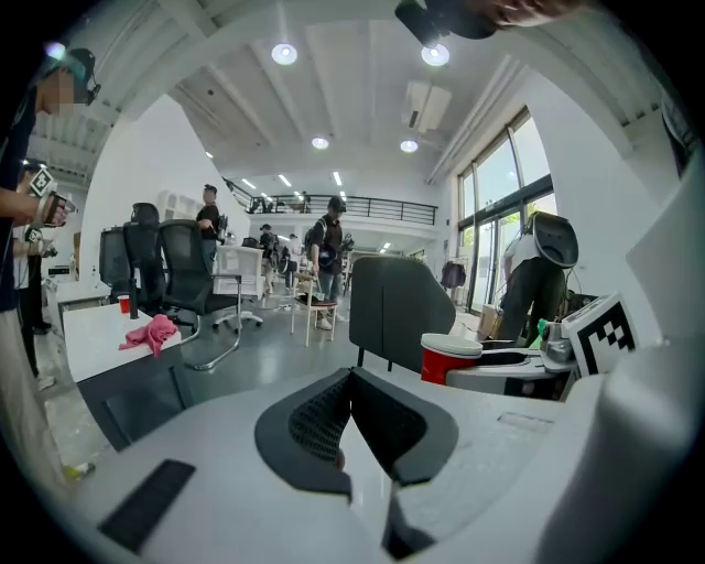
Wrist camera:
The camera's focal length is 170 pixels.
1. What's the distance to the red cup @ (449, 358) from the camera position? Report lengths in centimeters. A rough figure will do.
15 centimeters
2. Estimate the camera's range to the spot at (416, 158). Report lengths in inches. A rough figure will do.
186 inches
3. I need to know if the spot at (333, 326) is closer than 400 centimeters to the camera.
yes
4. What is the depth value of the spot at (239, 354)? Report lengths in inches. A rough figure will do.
46 inches
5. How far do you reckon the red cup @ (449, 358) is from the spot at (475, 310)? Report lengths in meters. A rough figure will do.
4.51 meters
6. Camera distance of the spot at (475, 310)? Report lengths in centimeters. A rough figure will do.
350 centimeters
